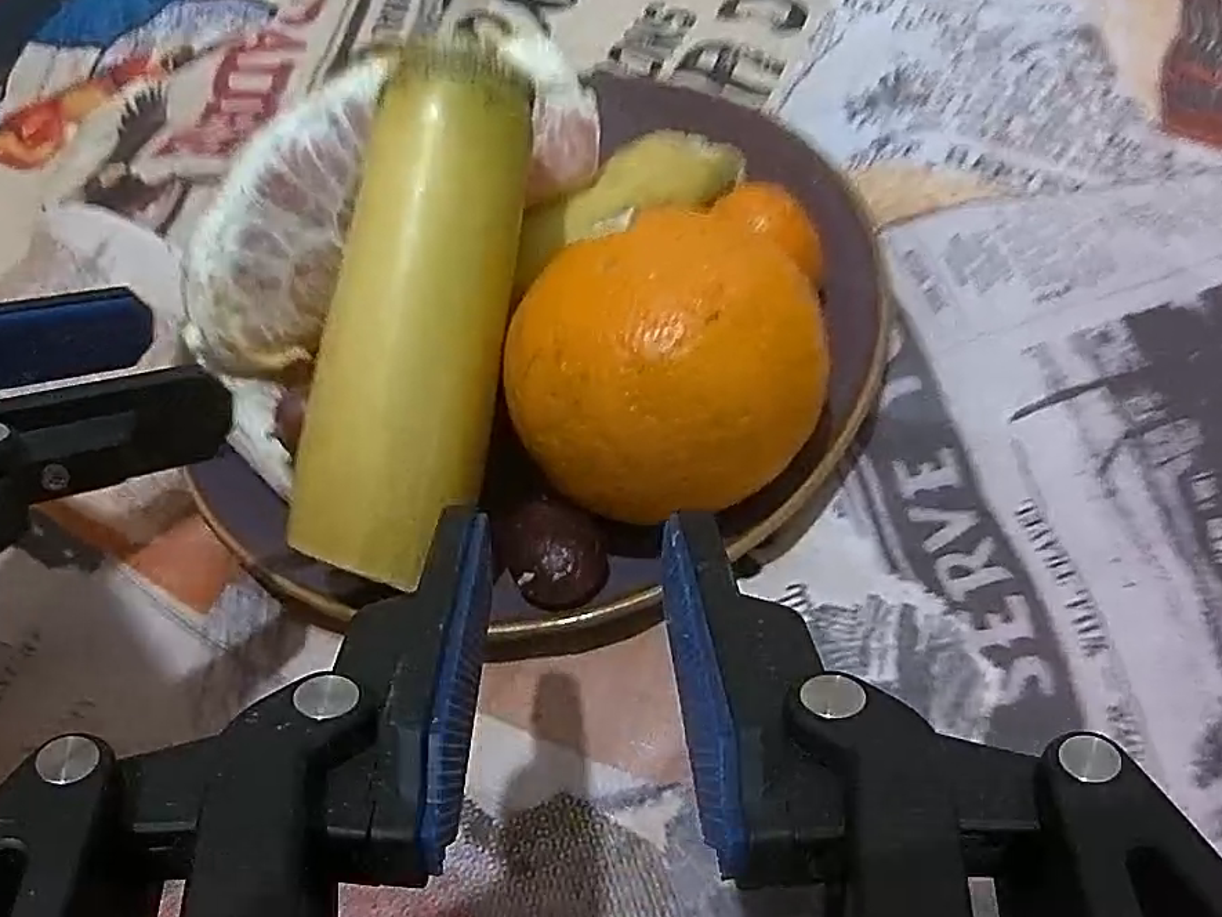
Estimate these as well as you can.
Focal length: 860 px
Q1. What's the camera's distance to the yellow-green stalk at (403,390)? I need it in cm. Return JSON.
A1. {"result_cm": 15.7}

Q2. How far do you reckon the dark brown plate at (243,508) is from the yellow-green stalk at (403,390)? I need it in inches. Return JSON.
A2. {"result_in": 2.6}

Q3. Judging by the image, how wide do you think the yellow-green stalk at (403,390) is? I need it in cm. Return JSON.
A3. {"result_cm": 3.5}

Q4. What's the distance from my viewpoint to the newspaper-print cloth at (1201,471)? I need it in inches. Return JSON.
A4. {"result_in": 6.4}

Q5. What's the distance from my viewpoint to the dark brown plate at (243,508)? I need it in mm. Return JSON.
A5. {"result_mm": 191}

